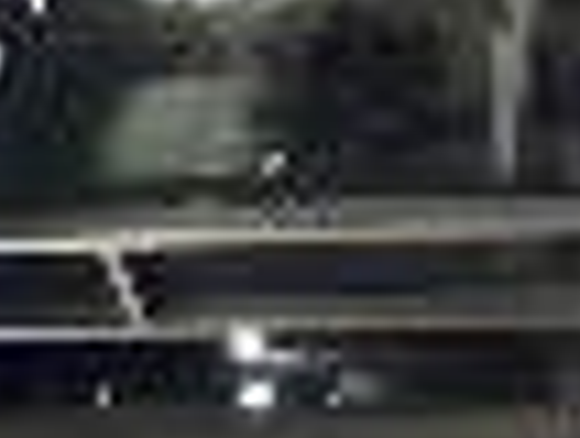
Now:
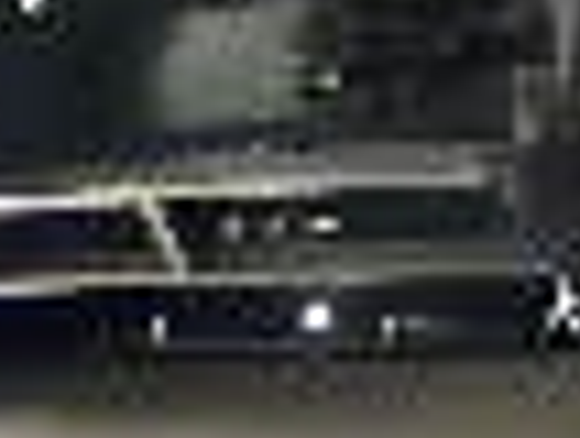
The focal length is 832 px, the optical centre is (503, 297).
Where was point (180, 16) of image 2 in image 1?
[136, 84]
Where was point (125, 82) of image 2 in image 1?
[80, 143]
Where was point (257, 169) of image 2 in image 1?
[215, 226]
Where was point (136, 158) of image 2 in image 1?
[94, 214]
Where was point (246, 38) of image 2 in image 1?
[199, 107]
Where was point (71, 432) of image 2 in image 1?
out of view
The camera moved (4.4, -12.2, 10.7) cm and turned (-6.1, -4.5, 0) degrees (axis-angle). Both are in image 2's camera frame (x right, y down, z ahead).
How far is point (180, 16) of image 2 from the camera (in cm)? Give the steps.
In image 1: (136, 84)
Lens distortion: too large to triangulate
Depth by eye ≈ 293.6 cm
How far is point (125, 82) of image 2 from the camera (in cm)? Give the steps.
In image 1: (80, 143)
Lens distortion: too large to triangulate
Depth by eye ≈ 296.4 cm
